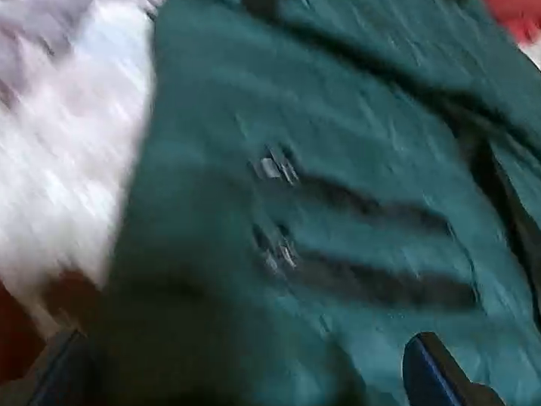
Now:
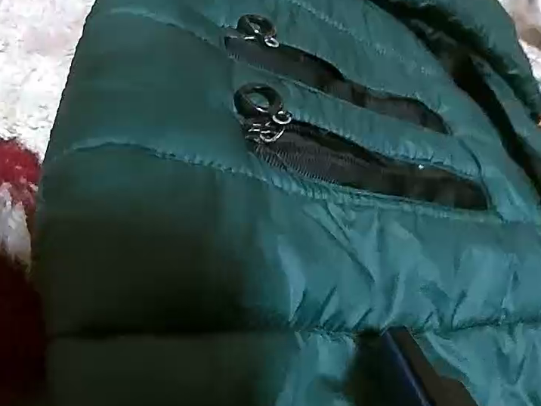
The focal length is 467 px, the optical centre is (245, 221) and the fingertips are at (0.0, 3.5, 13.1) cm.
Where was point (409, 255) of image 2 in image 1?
[391, 357]
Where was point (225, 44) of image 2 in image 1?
[251, 179]
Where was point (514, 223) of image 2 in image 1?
[497, 319]
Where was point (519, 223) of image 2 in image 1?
[502, 319]
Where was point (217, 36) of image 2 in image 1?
[245, 172]
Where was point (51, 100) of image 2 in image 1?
[105, 228]
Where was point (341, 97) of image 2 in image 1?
[351, 216]
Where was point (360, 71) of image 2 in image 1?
[374, 181]
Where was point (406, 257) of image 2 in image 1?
[387, 360]
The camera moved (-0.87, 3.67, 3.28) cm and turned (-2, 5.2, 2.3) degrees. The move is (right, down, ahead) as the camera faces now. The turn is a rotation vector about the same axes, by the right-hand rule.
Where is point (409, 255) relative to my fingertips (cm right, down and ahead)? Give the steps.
In image 1: (391, 357)
Lens distortion: too large to triangulate
Depth ~ 12.4 cm
Right of the camera ~ 4.6 cm
Down from the camera ~ 0.9 cm
From the fingertips = (right, down, depth) - fingertips = (4.6, 0.9, 12.4) - (0.0, 3.5, 13.1) = (4.6, -2.6, -0.7) cm
Between the fingers? no
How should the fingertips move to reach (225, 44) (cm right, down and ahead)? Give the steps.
In image 1: (251, 179)
Lens distortion: too large to triangulate
Depth ~ 14.4 cm
Right of the camera ~ -0.6 cm
Down from the camera ~ -5.8 cm
From the fingertips = (right, down, depth) - fingertips = (-0.6, -5.8, 14.4) - (0.0, 3.5, 13.1) = (-0.6, -9.3, 1.3) cm
Between the fingers? no
